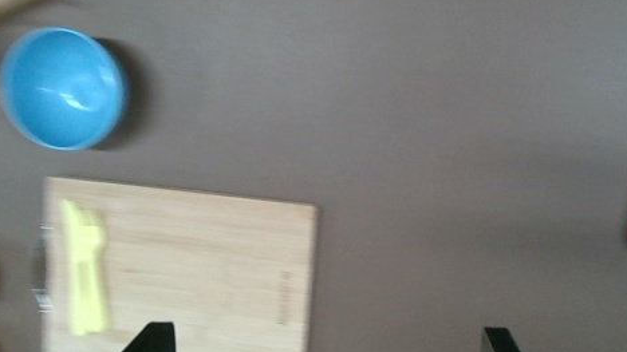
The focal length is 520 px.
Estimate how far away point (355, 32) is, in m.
0.598
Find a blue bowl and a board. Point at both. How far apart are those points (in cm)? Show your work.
Blue bowl: at (62, 87), depth ≈ 60.9 cm
Board: at (198, 280), depth ≈ 63.3 cm
Offset across the image ≈ 28.0 cm
Depth offset = 63.3 - 60.9 = 2.4 cm
Straight-line distance = √(offset across the image² + depth offset²) = √(28.0² + 2.4²) = 28.1 cm
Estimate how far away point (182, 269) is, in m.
0.633
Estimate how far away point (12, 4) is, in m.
0.603
